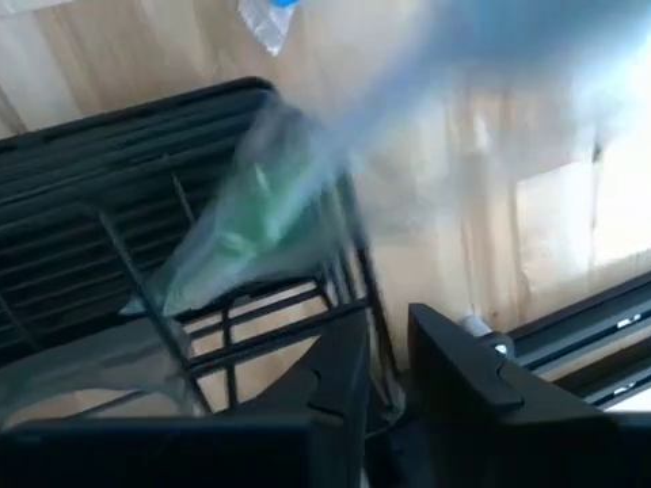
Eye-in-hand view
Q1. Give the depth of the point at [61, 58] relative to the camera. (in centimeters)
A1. 14.3 centimeters, roughly.

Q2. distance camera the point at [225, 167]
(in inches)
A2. It's 6.5 inches away.

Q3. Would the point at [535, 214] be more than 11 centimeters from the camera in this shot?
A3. Yes.

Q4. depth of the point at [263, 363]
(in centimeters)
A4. The camera is 20.9 centimeters from the point at [263, 363].

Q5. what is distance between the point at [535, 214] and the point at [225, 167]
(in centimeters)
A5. I'd say 15.2 centimeters.

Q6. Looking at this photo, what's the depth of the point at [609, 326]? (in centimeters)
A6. I'd estimate 23.8 centimeters.

